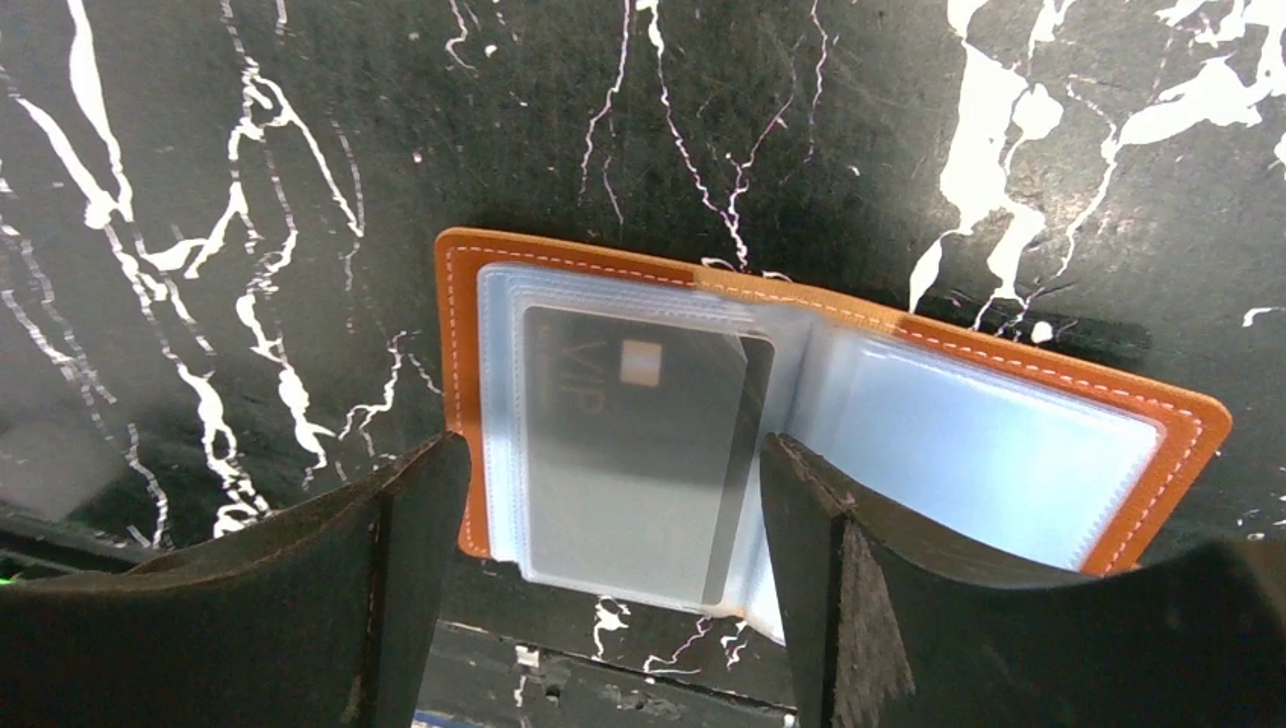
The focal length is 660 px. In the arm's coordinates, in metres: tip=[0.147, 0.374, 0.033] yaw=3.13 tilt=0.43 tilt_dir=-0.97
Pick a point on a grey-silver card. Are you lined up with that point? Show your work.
Grey-silver card: at (645, 390)
Spot straight below the gripper: (617, 432)
Error right in the image ~ 0.007 m
Error up in the image ~ 0.012 m
Image right, in the arm's axes = (cos(yaw), sin(yaw)) = (cos(3.13), sin(3.13)) = (-1.000, 0.012)
Image up, in the arm's axes = (-sin(yaw), cos(yaw)) = (-0.012, -1.000)
Move = error right * image right + error up * image up = 0.007 * (-1.000, 0.012) + 0.012 * (-0.012, -1.000) = (-0.007, -0.012) m
New position = tip + move = (0.147, 0.374) + (-0.007, -0.012) = (0.140, 0.362) m
Length of the move = sqrt((-0.007)**2 + (-0.012)**2) = 0.014 m
Lined up (within 0.02 m)? 0.014 < 0.02, so yes
